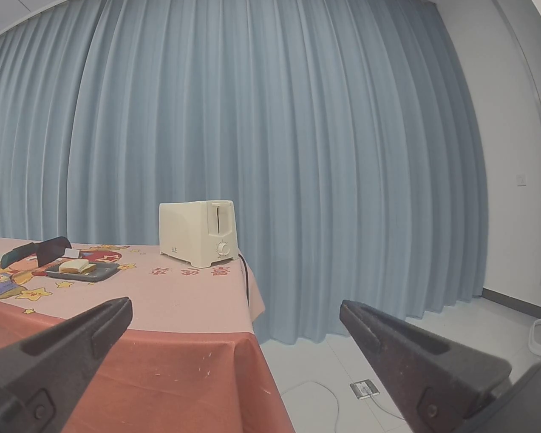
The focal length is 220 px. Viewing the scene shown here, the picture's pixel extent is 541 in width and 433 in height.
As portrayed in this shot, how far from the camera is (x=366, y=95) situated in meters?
1.340

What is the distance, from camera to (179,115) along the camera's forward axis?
3.884 feet

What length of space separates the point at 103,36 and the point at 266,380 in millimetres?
2124

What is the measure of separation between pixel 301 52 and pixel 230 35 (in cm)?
49.7

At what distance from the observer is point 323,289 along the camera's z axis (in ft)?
4.447

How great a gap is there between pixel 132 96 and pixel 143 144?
0.349 metres

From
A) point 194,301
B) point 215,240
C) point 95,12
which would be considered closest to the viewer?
point 194,301

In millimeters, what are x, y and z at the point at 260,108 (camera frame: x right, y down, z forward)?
(-47, -656, 1257)

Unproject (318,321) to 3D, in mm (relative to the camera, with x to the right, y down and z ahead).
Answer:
(311, 659, 1343)

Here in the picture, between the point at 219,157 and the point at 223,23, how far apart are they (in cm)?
101.5

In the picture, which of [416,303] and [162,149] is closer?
[162,149]

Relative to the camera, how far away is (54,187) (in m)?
1.067

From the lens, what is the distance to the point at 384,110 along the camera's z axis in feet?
4.469

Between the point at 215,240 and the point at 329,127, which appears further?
the point at 329,127

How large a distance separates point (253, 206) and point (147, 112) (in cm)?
88.9

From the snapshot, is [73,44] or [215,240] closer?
[215,240]

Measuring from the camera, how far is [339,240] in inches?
53.74

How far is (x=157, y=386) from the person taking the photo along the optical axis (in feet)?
0.698

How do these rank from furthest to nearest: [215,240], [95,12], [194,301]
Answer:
1. [95,12]
2. [215,240]
3. [194,301]

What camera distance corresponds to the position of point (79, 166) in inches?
43.04

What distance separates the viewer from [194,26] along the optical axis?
45.23 inches

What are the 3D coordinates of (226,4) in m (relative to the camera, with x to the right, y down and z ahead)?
(-0.273, -1.565, 1.189)

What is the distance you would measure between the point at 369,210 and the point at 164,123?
54.60 inches
